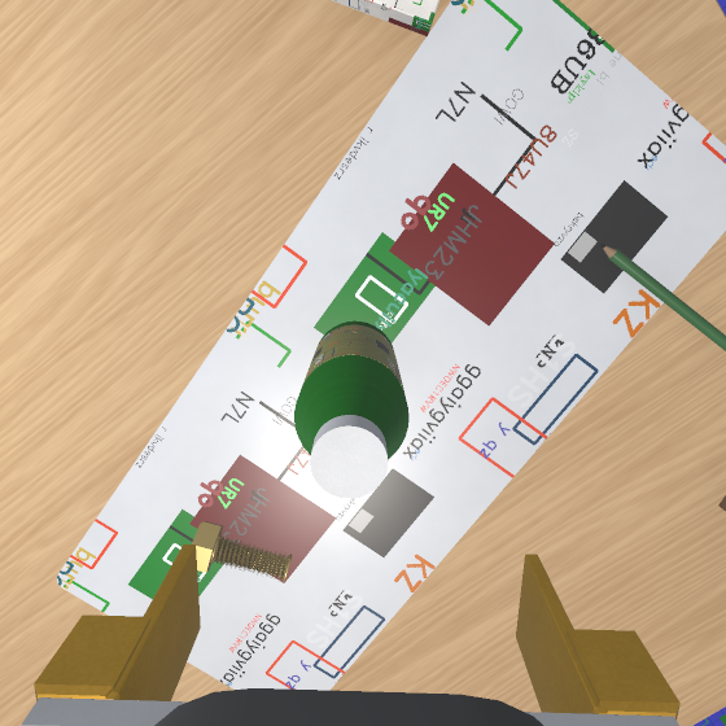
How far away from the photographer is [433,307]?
373 mm

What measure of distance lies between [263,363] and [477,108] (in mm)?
210

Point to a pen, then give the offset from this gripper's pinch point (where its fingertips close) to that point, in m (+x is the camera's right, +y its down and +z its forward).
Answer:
(665, 296), offset (0.195, -0.098, 0.226)

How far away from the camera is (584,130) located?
34.7 centimetres

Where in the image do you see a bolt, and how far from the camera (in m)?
(235, 554), 0.392 m

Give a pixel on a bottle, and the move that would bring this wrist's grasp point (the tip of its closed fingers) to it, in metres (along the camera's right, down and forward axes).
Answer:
(351, 409), offset (-0.004, -0.036, 0.098)

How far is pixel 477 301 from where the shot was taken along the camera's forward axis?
372 mm

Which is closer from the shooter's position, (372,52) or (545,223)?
(372,52)

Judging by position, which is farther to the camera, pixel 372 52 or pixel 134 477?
pixel 134 477

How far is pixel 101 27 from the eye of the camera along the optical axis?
334 mm

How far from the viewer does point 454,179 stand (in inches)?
13.93

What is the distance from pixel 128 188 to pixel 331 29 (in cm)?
15.6

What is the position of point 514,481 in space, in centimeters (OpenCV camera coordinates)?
(10.7, 8.4, 40.3)

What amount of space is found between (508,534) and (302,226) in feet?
0.86

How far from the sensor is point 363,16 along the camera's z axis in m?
0.33

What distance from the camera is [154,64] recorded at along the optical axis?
33.9 centimetres

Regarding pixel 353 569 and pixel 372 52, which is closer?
pixel 372 52

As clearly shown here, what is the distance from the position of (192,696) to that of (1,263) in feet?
1.15

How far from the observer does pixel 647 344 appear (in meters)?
0.38

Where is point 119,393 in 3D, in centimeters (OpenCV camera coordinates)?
(-16.6, 2.1, 38.7)
